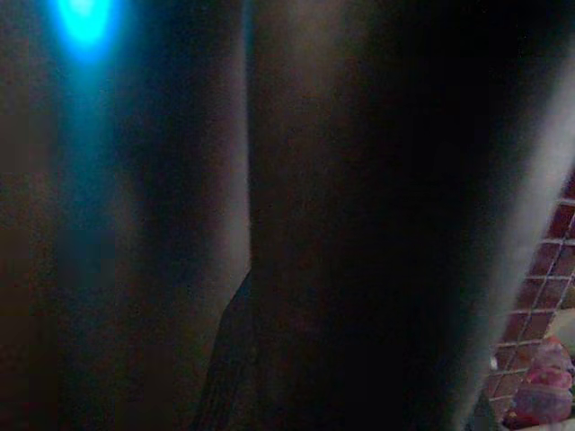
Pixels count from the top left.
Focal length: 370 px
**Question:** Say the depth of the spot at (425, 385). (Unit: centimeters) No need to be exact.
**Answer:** About 6 cm.

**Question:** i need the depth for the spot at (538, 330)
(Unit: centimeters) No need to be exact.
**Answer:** About 42 cm.

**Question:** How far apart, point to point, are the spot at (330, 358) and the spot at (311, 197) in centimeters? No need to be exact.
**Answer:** About 3 cm.

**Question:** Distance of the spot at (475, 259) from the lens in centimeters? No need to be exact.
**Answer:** About 6 cm.

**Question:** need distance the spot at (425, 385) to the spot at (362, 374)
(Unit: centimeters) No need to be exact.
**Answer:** About 1 cm.

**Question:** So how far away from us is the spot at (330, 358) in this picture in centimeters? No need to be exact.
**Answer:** About 6 cm.

